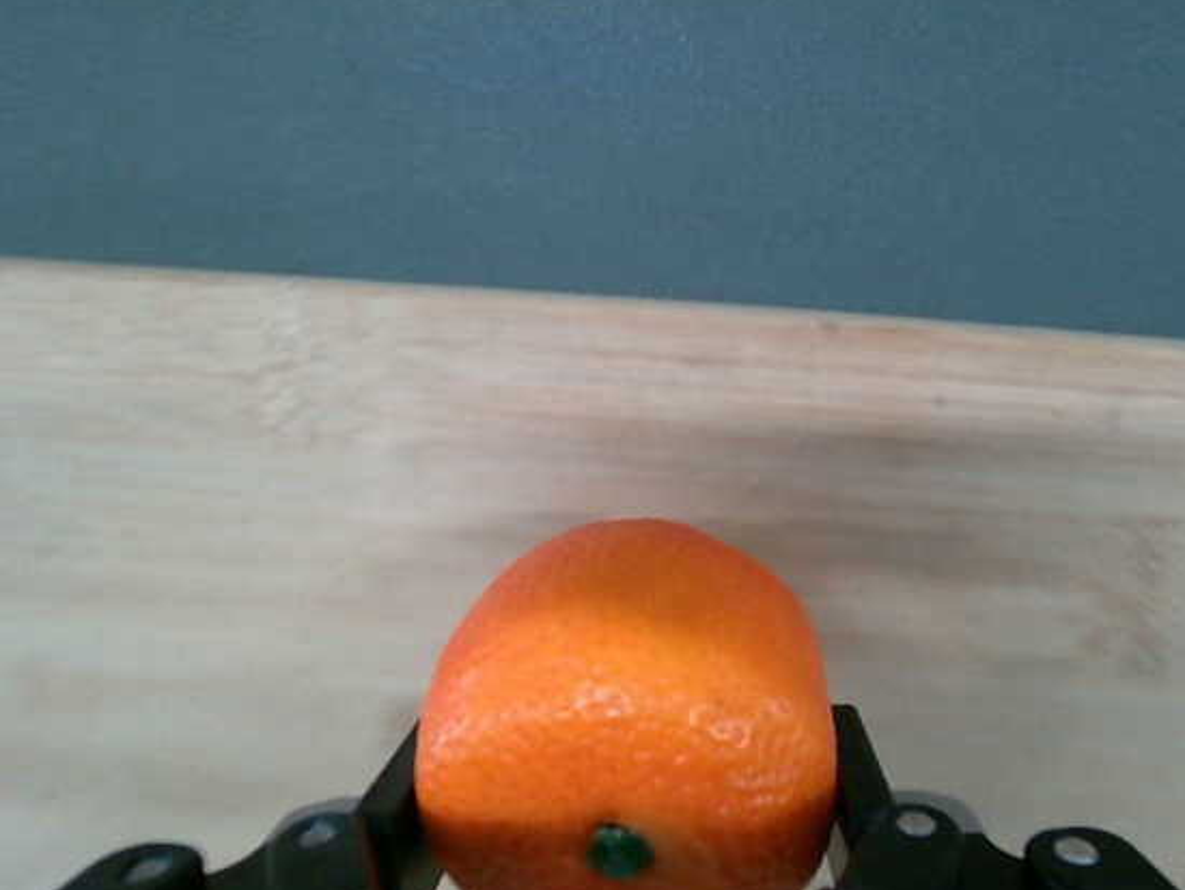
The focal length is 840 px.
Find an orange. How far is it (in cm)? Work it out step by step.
Pixel: (625, 744)
Edges: (419, 745), (832, 745)
Size in the image = 832 − 419 = 413 px
True size ≈ 5.9 cm
Depth = focal length × true size ÷ size in the image = 840 × 5.9 ÷ 413 = 12.0 cm
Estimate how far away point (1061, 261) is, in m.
0.174
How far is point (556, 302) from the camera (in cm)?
16.8
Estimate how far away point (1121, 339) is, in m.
0.171
